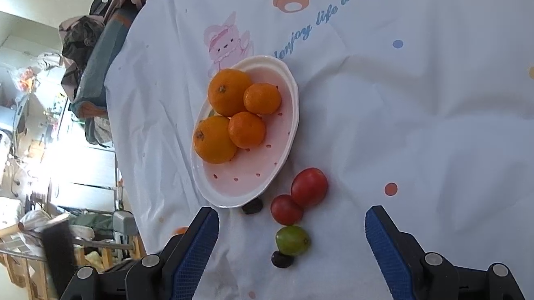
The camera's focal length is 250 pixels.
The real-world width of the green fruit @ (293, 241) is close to 3.3cm.
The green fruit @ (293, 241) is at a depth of 22.3cm.
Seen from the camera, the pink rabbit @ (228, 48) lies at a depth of 38.3cm.
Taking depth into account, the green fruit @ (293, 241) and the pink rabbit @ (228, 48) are 31.5cm apart.
